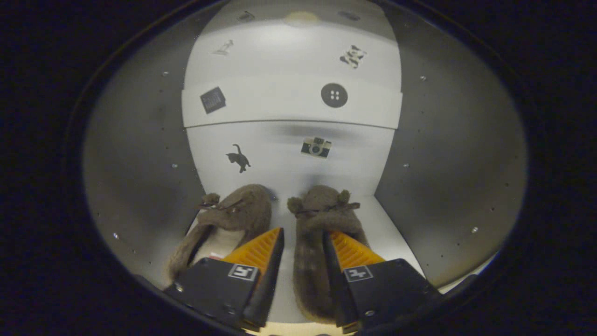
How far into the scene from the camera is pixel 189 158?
0.188 metres

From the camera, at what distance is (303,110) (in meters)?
0.181

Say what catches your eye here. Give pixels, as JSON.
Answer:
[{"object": "shoe cabinet", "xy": [140, 154]}]

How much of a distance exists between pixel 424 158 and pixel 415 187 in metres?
0.050

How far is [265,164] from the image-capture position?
22.0 cm

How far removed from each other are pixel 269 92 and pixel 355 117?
0.402 ft

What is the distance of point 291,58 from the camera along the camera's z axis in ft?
0.448

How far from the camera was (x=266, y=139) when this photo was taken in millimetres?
199

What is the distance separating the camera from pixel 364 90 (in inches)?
6.58

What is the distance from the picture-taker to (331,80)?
15.8 centimetres

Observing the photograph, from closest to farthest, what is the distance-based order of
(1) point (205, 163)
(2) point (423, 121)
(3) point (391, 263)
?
1. (3) point (391, 263)
2. (2) point (423, 121)
3. (1) point (205, 163)

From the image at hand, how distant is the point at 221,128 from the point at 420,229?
32.6 cm

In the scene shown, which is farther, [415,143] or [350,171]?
[350,171]

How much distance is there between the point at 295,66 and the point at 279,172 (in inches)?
7.02

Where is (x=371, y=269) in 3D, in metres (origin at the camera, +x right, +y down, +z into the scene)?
(0.040, 0.067, 0.061)

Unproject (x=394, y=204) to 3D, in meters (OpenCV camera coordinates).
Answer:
(0.155, 0.068, 0.213)

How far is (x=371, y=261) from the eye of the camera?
0.251ft

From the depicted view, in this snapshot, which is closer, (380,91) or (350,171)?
(380,91)
